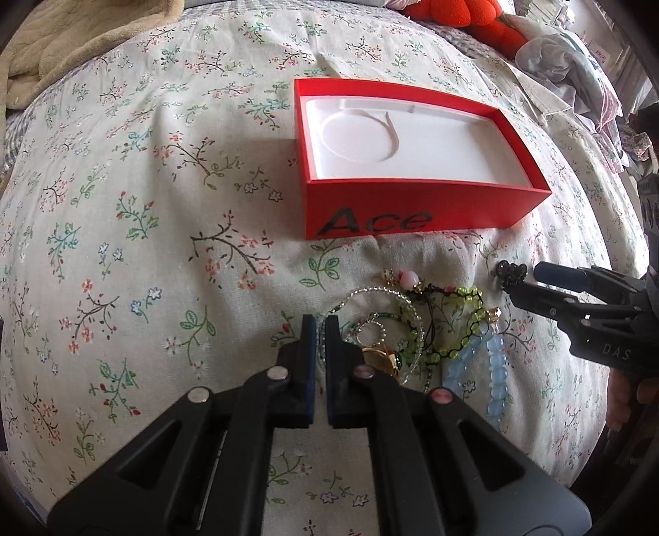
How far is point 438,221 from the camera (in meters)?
0.149

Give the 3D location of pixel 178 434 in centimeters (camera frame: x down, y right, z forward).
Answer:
(4.7, -3.8, 4.8)

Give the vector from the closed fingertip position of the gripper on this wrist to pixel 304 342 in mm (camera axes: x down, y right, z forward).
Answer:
(-4, -5, -38)

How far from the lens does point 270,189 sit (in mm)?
162

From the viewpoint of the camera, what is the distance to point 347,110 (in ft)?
0.500

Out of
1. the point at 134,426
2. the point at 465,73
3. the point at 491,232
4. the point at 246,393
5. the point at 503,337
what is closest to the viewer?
the point at 246,393

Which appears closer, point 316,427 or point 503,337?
point 316,427

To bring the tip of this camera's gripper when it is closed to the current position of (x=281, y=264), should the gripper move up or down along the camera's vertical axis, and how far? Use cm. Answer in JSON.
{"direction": "up", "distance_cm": 3.2}

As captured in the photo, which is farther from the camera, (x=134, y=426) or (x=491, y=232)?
(x=491, y=232)

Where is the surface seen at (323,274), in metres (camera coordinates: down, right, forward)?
(0.008, 0.003, 0.148)

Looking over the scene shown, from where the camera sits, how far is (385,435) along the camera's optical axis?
0.156ft

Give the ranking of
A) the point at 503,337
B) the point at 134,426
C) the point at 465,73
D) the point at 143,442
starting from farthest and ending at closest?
the point at 465,73, the point at 503,337, the point at 134,426, the point at 143,442

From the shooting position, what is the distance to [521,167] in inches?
5.67

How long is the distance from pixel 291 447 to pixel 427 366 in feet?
0.298

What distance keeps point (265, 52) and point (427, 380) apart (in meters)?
0.383

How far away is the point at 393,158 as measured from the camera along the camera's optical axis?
142 millimetres

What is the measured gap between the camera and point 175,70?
0.759 ft

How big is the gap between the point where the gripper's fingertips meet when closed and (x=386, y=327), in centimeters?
4.2

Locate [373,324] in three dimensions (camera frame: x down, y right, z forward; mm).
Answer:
(37, 32, 141)

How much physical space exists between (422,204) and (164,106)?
25.1cm

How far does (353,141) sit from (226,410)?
0.503ft

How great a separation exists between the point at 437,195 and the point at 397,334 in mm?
82

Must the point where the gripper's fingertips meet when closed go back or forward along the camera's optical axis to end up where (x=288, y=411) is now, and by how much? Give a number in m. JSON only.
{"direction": "back", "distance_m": 0.069}

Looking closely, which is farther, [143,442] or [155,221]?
[155,221]

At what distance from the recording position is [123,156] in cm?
15.9

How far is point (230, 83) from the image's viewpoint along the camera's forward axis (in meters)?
0.228

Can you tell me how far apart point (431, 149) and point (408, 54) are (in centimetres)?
28.7
